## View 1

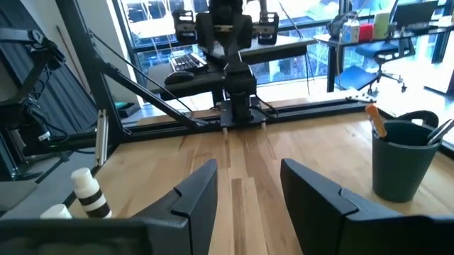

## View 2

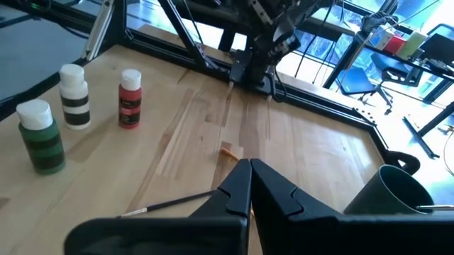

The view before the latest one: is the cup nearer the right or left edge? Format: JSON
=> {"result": "right"}
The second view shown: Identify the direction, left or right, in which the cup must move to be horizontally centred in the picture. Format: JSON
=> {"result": "left"}
